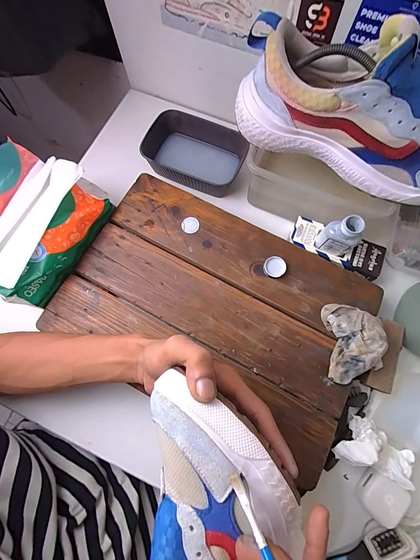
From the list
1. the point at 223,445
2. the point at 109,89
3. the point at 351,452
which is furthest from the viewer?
the point at 109,89

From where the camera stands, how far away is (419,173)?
298 millimetres

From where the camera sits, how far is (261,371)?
1.128 ft

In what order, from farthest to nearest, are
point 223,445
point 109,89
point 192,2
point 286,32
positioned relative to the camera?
1. point 109,89
2. point 192,2
3. point 286,32
4. point 223,445

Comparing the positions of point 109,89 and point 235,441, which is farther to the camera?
point 109,89

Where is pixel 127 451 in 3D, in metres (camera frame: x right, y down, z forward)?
(-0.111, 0.232, 0.352)

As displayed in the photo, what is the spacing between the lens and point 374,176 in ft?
1.04

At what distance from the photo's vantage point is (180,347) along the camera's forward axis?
214 millimetres

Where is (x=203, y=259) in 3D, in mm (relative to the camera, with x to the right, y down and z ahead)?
(-9, -30, 385)

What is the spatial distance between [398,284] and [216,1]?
486 mm

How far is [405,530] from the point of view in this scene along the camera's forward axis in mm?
322

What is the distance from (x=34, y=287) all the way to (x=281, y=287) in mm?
338

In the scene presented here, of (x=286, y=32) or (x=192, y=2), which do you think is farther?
(x=192, y=2)

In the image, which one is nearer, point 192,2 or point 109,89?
point 192,2

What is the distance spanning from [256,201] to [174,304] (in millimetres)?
227

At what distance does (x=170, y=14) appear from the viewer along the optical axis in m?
0.40

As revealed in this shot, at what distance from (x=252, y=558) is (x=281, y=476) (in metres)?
0.05

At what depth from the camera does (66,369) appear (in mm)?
298

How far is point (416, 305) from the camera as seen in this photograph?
0.36 m

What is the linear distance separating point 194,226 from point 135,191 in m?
0.11

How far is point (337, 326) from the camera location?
334mm

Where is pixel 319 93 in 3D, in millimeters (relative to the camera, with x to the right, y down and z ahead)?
(115, -196, 273)

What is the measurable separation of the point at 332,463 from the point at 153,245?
38.4 centimetres
